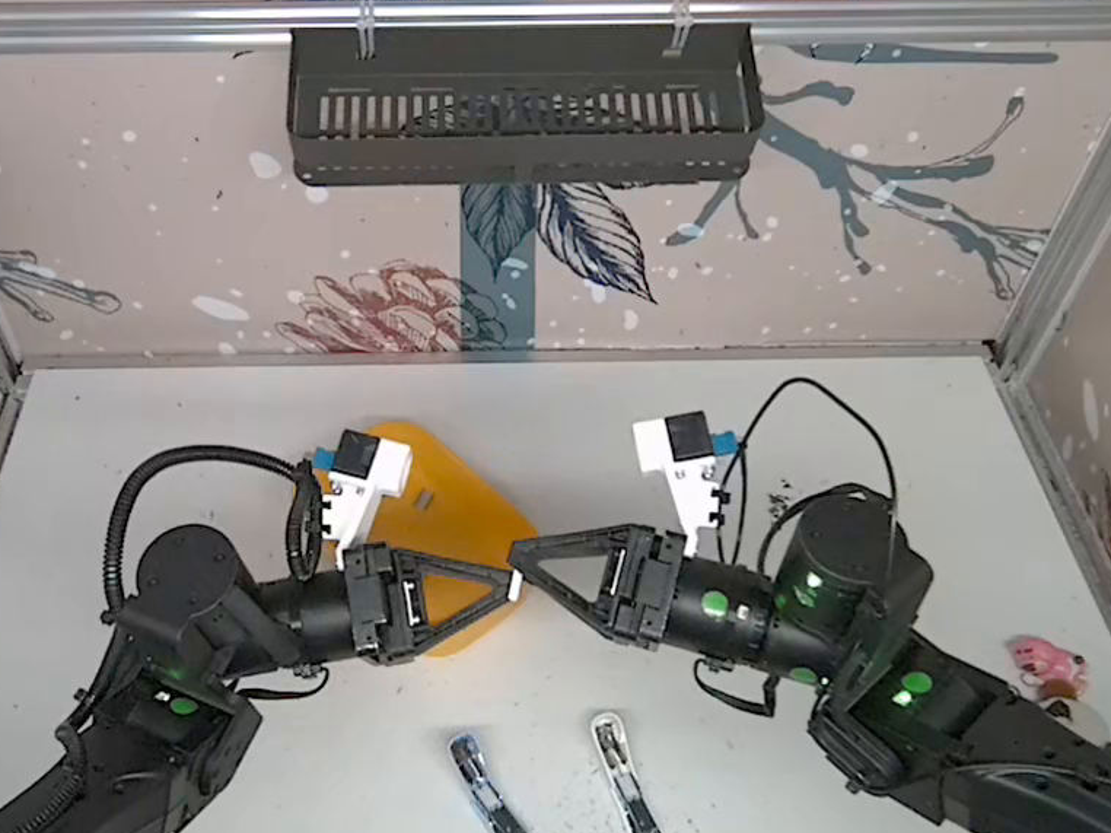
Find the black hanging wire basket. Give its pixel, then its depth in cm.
(432, 105), 108.1 cm
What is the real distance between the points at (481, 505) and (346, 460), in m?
0.42
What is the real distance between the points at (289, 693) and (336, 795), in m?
0.28
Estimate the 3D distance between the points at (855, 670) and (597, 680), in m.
0.42
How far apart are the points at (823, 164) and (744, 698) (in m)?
0.67
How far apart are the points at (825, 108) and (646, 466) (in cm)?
57.1
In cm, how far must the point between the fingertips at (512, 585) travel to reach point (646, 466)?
11.3
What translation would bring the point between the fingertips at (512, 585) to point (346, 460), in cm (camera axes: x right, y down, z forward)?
-10.6, -7.9, 1.2
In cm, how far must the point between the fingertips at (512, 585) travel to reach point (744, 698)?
15.4
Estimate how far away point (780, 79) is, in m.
1.01
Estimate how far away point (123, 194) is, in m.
1.11
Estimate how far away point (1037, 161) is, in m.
1.07
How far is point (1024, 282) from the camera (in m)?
1.20
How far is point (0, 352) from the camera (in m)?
1.25
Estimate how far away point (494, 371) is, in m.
1.26
